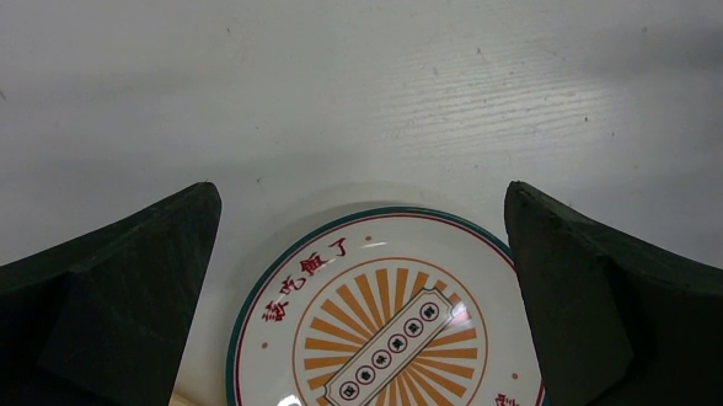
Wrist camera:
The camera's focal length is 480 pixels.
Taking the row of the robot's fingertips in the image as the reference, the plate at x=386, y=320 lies below it.
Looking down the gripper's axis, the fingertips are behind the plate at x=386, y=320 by 0.8 in.
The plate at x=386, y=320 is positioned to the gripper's right.
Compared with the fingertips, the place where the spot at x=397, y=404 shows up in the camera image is lower.
